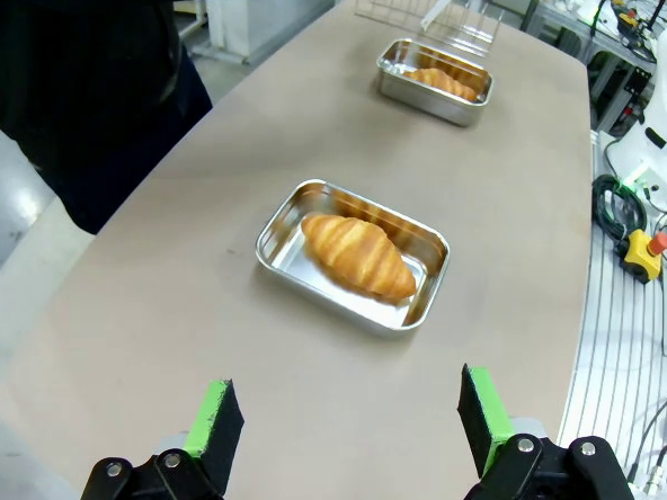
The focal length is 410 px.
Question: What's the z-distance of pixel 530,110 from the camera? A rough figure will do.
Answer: 70 cm.

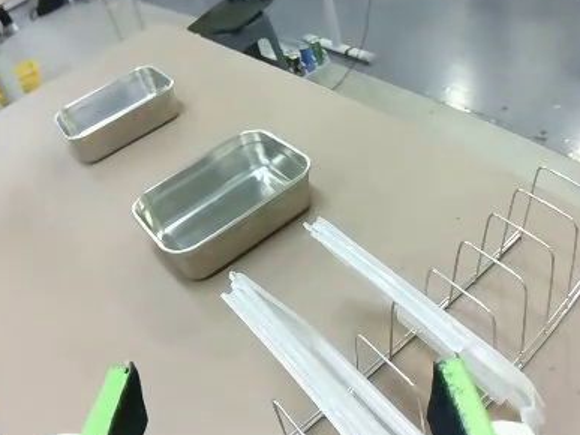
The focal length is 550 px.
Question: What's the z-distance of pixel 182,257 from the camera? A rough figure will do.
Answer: 53 cm.

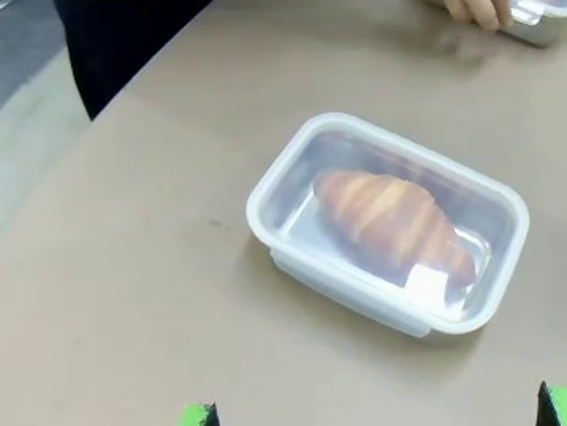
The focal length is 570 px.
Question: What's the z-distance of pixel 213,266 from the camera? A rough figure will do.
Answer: 46 cm.

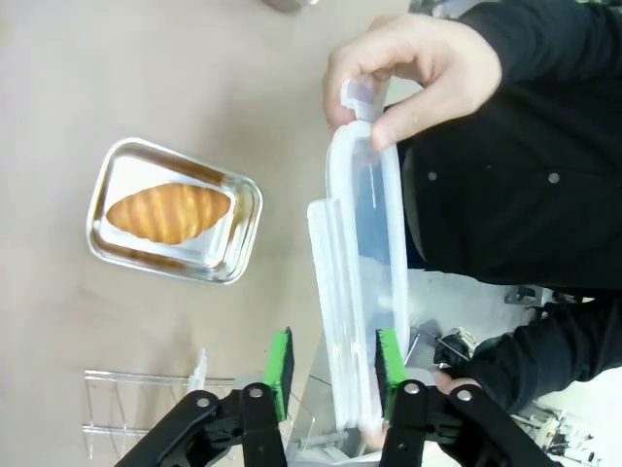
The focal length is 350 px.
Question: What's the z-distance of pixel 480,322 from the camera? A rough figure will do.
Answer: 231 cm.

